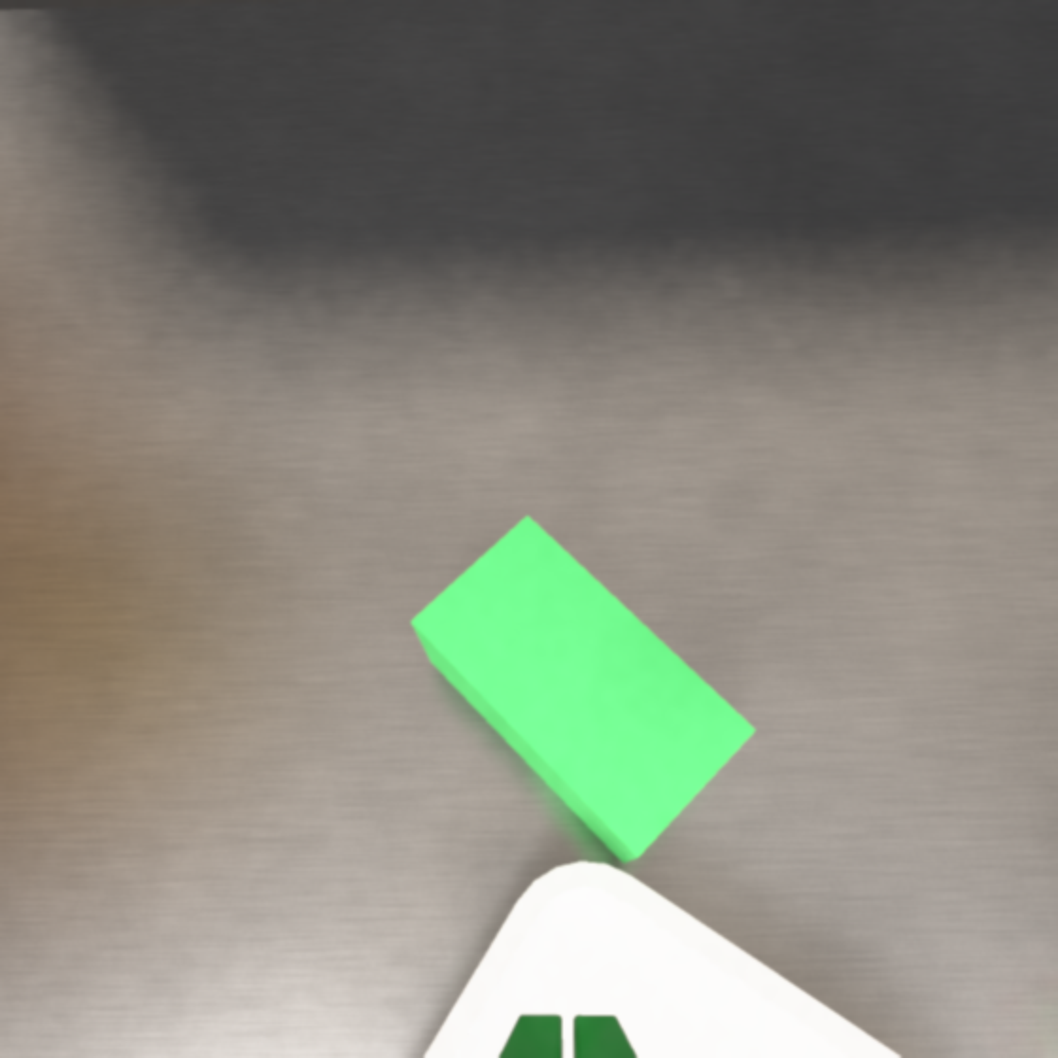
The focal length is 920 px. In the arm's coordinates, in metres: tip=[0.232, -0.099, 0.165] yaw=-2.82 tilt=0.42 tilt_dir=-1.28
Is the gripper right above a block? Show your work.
Block: pixel (580, 688)
Spot straight below the gripper: (558, 969)
Offset right in the picture ≈ 0.005 m
Offset up in the picture ≈ 0.059 m
Picture right, in the arm's axes = (cos(yaw), sin(yaw)) = (cos(-2.82), sin(-2.82)) = (-0.949, -0.316)
Picture up, in the arm's axes = (-sin(yaw), cos(yaw)) = (0.316, -0.949)
Move = offset right × picture right + offset up × picture up = 0.005 × (-0.949, -0.316) + 0.059 × (0.316, -0.949) = (0.014, -0.058) m
Goal = tip + move = (0.232, -0.099) + (0.014, -0.058) = (0.246, -0.157) m
Length of the move = √(0.014² + (-0.058)²) = 0.060 m
Lined up (within 0.02 m)? 0.060 ≥ 0.02, so no
